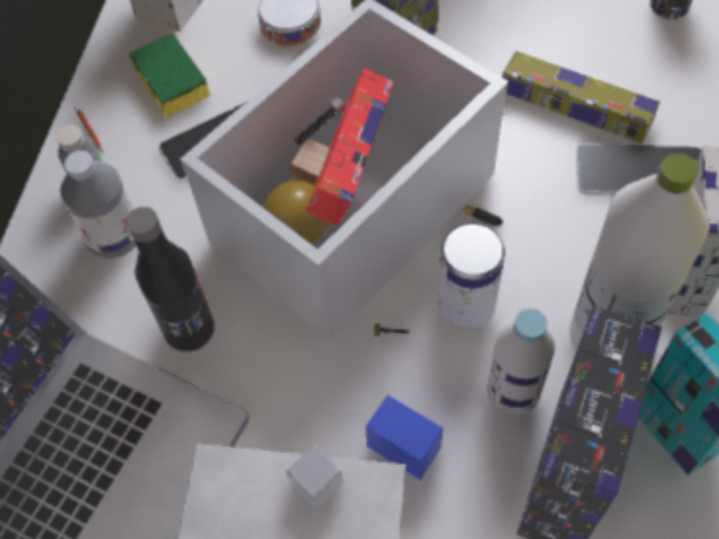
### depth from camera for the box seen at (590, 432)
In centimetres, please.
Roughly 80.0 cm.

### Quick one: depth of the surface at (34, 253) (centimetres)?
Roughly 116.0 cm.

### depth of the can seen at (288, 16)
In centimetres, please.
Roughly 129.1 cm.

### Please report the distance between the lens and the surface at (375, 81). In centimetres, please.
Roughly 108.6 cm.

